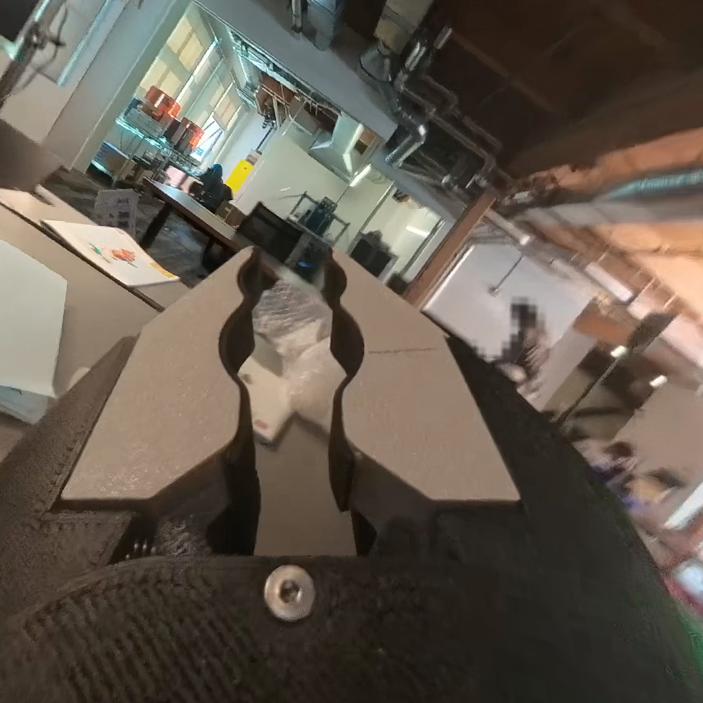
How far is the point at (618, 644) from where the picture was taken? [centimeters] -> 5.9
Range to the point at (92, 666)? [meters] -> 0.047
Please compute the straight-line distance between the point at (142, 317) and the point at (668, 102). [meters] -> 3.630
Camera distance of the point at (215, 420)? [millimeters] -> 76
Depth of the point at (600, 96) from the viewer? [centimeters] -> 376.8
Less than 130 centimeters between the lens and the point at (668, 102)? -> No.
